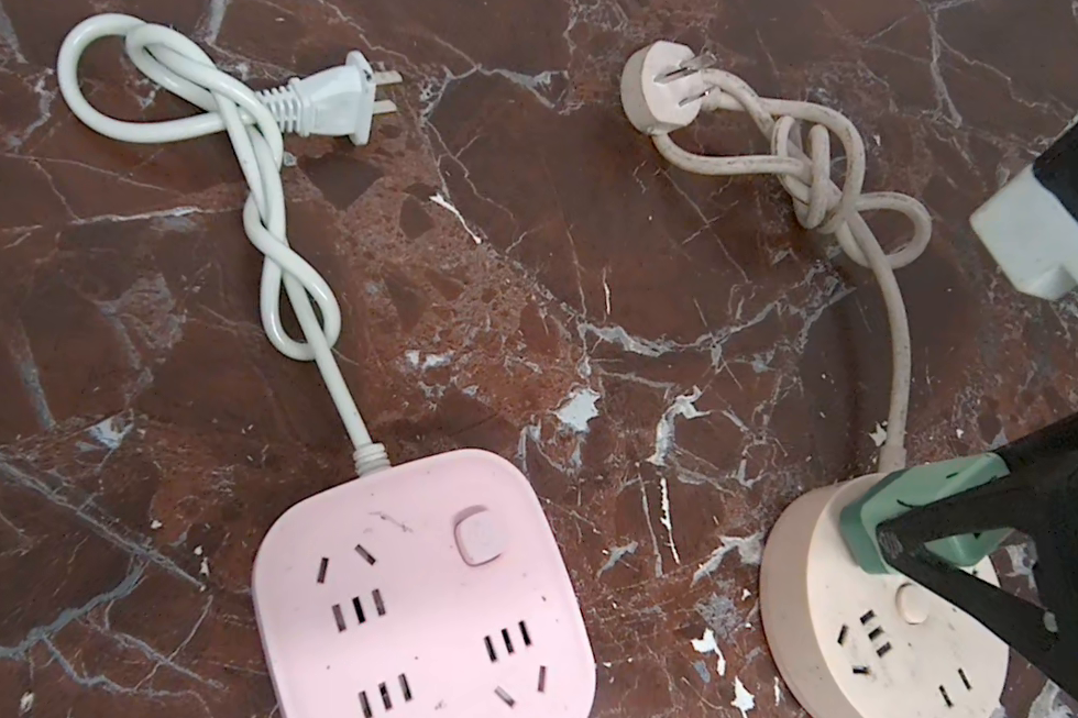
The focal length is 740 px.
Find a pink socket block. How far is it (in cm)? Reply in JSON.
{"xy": [428, 654], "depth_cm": 22.9}
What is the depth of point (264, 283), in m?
0.262
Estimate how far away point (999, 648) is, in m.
0.304
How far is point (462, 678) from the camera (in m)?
0.231
